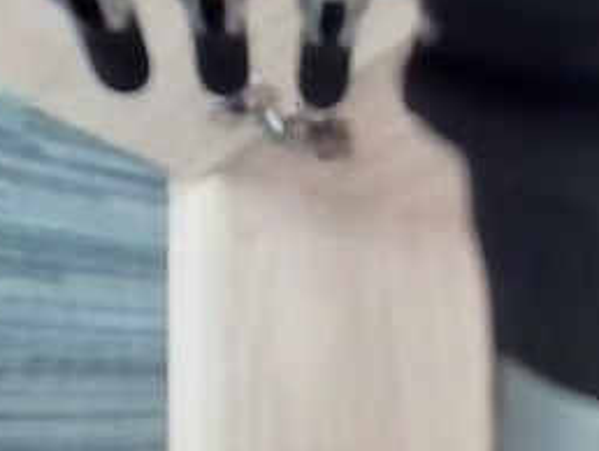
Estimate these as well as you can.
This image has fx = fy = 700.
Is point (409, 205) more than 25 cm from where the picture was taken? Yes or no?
Yes.
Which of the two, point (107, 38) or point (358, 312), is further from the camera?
Farther: point (358, 312)
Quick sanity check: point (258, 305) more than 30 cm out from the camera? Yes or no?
Yes.
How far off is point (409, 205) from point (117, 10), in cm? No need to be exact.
50 cm
